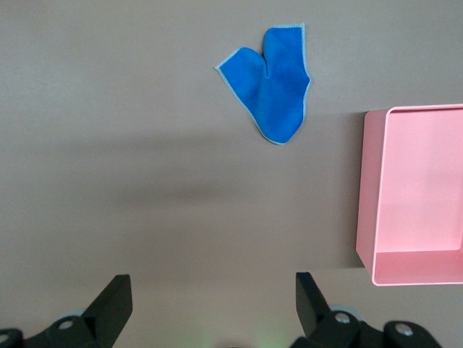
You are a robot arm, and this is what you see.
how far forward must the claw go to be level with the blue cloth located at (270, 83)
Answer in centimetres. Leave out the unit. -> 37.9
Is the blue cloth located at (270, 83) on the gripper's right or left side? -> right
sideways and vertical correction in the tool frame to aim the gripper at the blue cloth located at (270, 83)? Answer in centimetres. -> right 8.4; up 18.7
